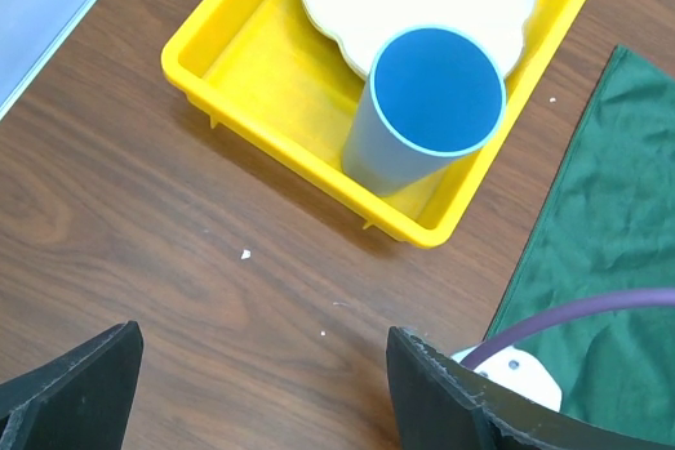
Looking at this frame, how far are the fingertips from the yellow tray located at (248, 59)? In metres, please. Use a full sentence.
The distance from the fingertips to the yellow tray located at (248, 59) is 0.347 m.
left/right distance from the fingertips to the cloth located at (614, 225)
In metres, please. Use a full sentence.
The side-to-side move that centers the gripper on the cloth located at (614, 225) is 0.305 m right.
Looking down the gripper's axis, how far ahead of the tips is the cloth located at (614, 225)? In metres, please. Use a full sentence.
Looking down the gripper's axis, the fingertips are behind the cloth located at (614, 225) by 0.241 m.
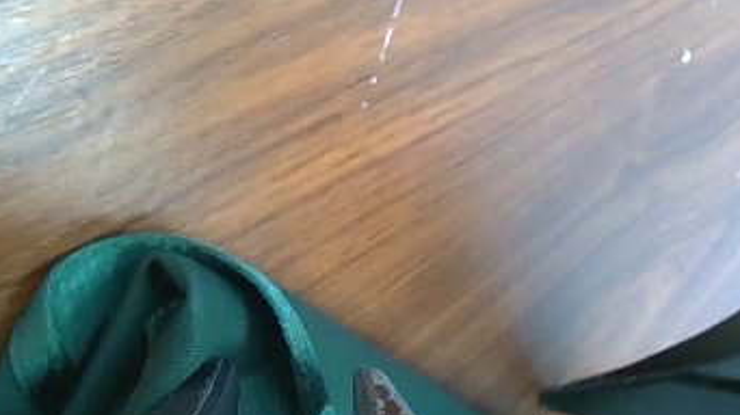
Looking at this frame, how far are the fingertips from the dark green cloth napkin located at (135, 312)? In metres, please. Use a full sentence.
The distance from the fingertips to the dark green cloth napkin located at (135, 312) is 0.030 m.
